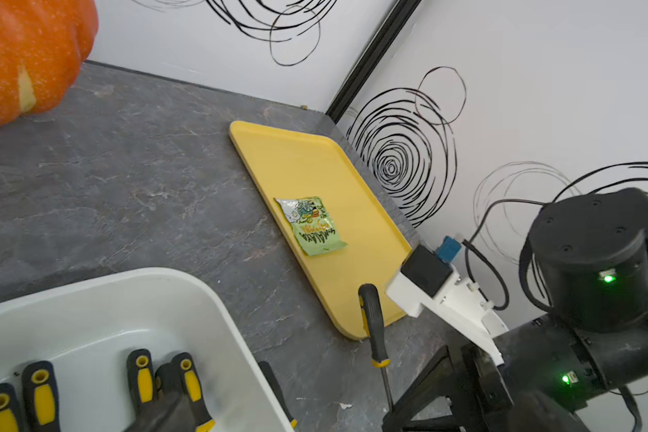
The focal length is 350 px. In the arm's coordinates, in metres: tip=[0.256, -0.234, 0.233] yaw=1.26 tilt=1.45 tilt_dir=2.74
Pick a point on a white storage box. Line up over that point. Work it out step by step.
White storage box: at (78, 326)
Where the gripper would land: below the image
Offset right in the image ≈ -0.094 m
Offset up in the image ≈ 0.109 m
Image right, in the arm's axes = (cos(yaw), sin(yaw)) = (cos(1.26), sin(1.26)) = (0.306, 0.952)
Image up, in the arm's axes = (-sin(yaw), cos(yaw)) = (-0.952, 0.306)
Move = offset right × image right + offset up × image up = -0.094 × (0.306, 0.952) + 0.109 × (-0.952, 0.306) = (-0.133, -0.056) m
New position = tip + move = (0.256, -0.234) + (-0.133, -0.056) = (0.123, -0.290) m
Length of the move = √((-0.133)² + (-0.056)²) = 0.144 m
Lined up before moving (within 0.02 m)? 0.144 ≥ 0.02, so no
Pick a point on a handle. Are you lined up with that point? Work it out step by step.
Handle: at (40, 393)
Where the gripper would land: below the image
Offset right in the image ≈ -0.090 m
Offset up in the image ≈ 0.068 m
Image right, in the arm's axes = (cos(yaw), sin(yaw)) = (cos(1.26), sin(1.26)) = (0.306, 0.952)
Image up, in the arm's axes = (-sin(yaw), cos(yaw)) = (-0.952, 0.306)
Move = offset right × image right + offset up × image up = -0.090 × (0.306, 0.952) + 0.068 × (-0.952, 0.306) = (-0.092, -0.065) m
New position = tip + move = (0.256, -0.234) + (-0.092, -0.065) = (0.164, -0.299) m
Length of the move = √((-0.092)² + (-0.065)²) = 0.113 m
Lined up (within 0.02 m)? 0.113 ≥ 0.02, so no
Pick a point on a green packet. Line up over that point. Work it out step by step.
Green packet: at (315, 230)
Where the gripper would land: below the image
Offset right in the image ≈ 0.089 m
Offset up in the image ≈ 0.360 m
Image right, in the arm's axes = (cos(yaw), sin(yaw)) = (cos(1.26), sin(1.26)) = (0.306, 0.952)
Image up, in the arm's axes = (-sin(yaw), cos(yaw)) = (-0.952, 0.306)
Move = offset right × image right + offset up × image up = 0.089 × (0.306, 0.952) + 0.360 × (-0.952, 0.306) = (-0.315, 0.195) m
New position = tip + move = (0.256, -0.234) + (-0.315, 0.195) = (-0.059, -0.039) m
Length of the move = √((-0.315)² + 0.195²) = 0.370 m
Lined up before moving (within 0.02 m)? 0.370 ≥ 0.02, so no
